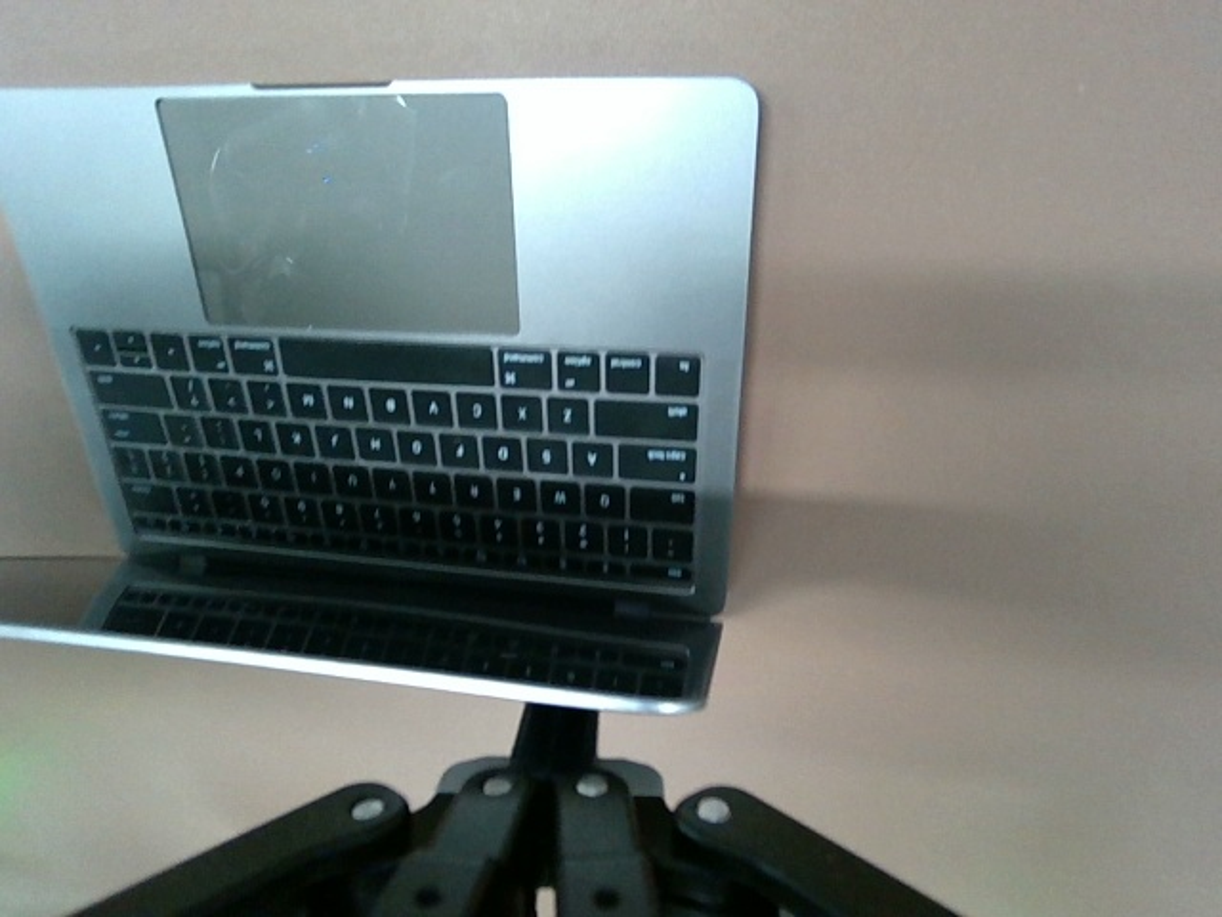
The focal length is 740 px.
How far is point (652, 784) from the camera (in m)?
0.157
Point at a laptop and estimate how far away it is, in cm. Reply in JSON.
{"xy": [396, 342], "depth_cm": 29.6}
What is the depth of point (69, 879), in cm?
52.1
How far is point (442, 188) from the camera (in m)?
0.266
